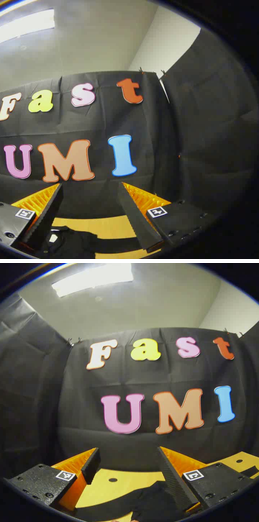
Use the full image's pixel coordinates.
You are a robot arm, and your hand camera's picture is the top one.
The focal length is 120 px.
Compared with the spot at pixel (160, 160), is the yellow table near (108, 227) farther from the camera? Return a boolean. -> false
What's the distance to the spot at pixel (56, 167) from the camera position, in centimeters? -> 60.9 cm
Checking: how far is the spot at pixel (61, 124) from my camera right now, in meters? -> 0.718 m
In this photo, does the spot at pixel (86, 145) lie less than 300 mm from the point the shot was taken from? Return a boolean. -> false
